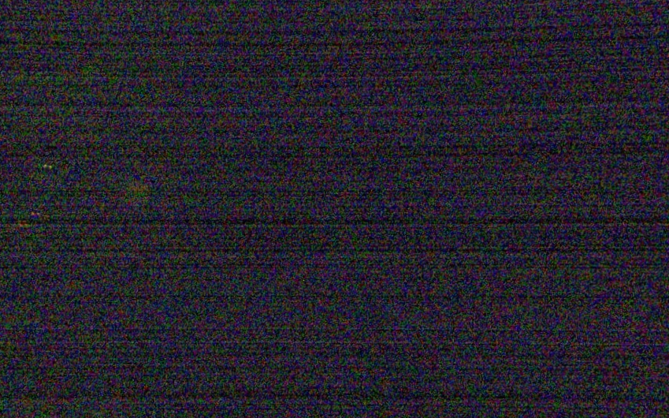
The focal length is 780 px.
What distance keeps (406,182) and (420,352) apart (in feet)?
4.97

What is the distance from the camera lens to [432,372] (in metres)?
6.61

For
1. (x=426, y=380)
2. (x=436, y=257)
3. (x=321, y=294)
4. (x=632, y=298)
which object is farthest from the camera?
(x=436, y=257)

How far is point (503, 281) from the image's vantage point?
5.28 meters

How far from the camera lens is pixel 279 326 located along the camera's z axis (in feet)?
14.3

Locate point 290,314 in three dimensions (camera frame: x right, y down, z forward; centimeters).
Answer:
(-26, 58, 448)

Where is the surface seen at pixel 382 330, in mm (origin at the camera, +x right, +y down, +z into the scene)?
(376, 959, 6457)

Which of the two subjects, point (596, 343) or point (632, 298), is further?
point (596, 343)

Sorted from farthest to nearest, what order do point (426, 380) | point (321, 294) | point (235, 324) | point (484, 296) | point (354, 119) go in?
1. point (354, 119)
2. point (426, 380)
3. point (321, 294)
4. point (484, 296)
5. point (235, 324)

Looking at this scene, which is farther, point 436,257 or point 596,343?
point 436,257

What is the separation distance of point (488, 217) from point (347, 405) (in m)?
1.63

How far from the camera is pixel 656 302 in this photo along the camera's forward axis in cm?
455

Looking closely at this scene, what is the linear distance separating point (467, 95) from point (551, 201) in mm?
1358

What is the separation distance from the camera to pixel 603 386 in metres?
5.04

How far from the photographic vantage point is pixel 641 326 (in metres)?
4.57

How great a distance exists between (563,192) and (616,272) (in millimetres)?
1313

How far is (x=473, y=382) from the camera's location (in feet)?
18.5

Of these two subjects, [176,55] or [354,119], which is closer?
[176,55]

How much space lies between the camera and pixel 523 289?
527 cm

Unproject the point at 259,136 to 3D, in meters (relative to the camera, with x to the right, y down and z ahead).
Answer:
(-0.53, -0.48, 5.40)

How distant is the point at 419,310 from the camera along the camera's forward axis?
6172mm

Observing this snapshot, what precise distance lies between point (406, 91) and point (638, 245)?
7.77 ft

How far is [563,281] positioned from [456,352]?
140 cm
